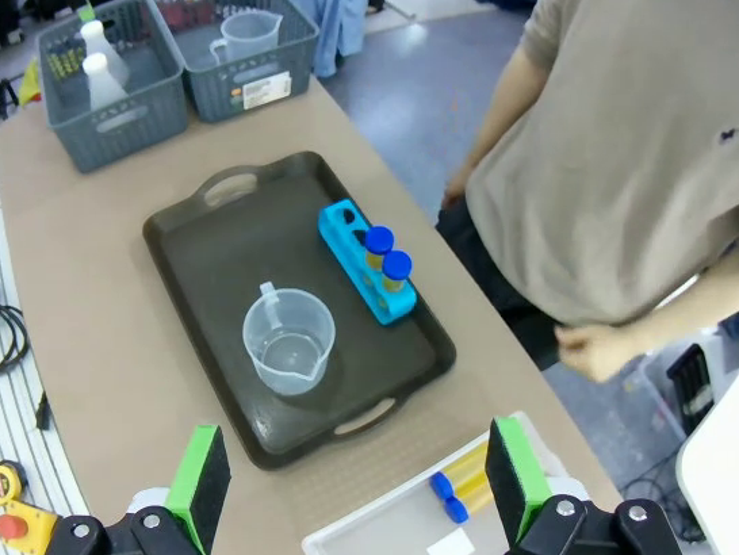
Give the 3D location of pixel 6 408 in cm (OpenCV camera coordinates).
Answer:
(-59.9, 21.2, 63.5)

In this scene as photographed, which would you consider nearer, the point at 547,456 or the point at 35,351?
the point at 547,456

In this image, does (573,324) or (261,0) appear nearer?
(573,324)

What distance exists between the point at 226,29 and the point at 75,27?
31.1 centimetres

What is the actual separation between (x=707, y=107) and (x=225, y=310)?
0.608 m

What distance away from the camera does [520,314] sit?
0.854 meters

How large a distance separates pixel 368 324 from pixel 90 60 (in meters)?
0.586

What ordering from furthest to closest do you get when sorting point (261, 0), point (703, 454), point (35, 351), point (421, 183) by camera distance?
point (421, 183) > point (261, 0) > point (703, 454) > point (35, 351)

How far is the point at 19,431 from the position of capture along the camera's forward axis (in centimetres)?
62.4

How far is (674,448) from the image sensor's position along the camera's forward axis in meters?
1.504

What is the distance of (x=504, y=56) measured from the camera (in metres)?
2.418

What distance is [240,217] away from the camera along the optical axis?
0.688m

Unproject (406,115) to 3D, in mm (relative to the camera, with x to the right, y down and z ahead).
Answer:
(167, -713, 2089)

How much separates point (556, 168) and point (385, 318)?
293 millimetres

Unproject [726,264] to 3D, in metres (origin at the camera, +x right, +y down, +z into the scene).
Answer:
(0.456, -0.020, 0.513)

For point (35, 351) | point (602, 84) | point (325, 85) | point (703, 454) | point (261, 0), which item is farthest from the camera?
point (325, 85)

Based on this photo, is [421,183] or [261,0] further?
[421,183]

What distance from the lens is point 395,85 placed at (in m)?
2.173

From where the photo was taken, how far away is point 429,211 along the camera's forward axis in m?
1.863

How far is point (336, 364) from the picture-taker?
0.606 meters

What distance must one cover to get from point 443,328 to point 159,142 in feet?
1.759

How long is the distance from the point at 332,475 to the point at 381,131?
171.1 centimetres

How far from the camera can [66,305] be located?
59.7 cm
